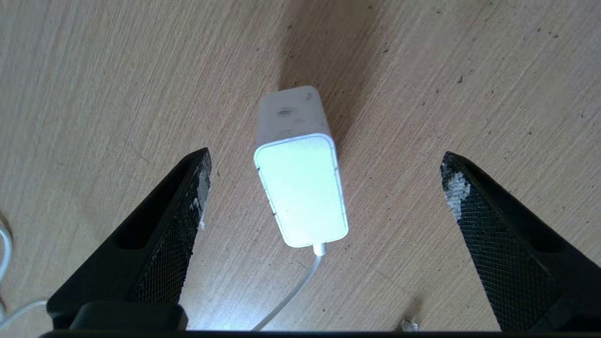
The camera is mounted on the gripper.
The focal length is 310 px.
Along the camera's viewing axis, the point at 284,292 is 20.9 centimetres out.
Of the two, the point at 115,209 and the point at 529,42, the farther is the point at 115,209.
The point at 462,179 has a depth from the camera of 10.3 centimetres.
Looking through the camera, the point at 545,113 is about 15.6 centimetres away.
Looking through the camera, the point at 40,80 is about 16.4 centimetres away.
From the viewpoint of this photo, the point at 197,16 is 14.4 centimetres away.
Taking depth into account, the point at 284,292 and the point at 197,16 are 17.3 centimetres apart.
